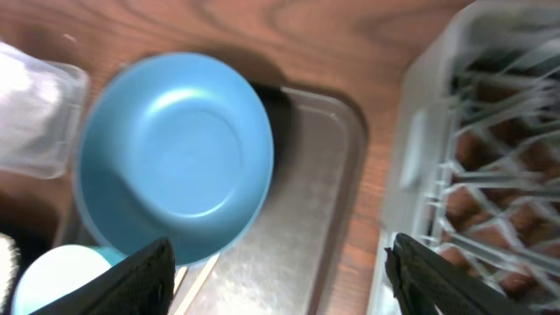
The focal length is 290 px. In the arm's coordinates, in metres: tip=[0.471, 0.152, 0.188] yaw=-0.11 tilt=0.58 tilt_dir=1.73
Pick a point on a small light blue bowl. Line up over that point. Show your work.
Small light blue bowl: at (173, 171)
Where the gripper would land: (311, 216)
Offset right in the picture ≈ -0.148 m
Offset up in the picture ≈ 0.043 m
Picture right, in the arm's axes = (cos(yaw), sin(yaw)) = (cos(-0.11), sin(-0.11)) = (0.994, -0.110)
Picture up, in the arm's axes = (-sin(yaw), cos(yaw)) = (0.110, 0.994)
Move = offset right * picture right + offset up * picture up = -0.148 * (0.994, -0.110) + 0.043 * (0.110, 0.994) = (-0.142, 0.059) m
New position = tip + move = (0.471, 0.152) + (-0.142, 0.059) = (0.329, 0.211) m
Distance to move = sqrt((-0.142)^2 + 0.059^2) = 0.154 m
Lined up already (within 0.02 m)? 0.154 >= 0.02, so no
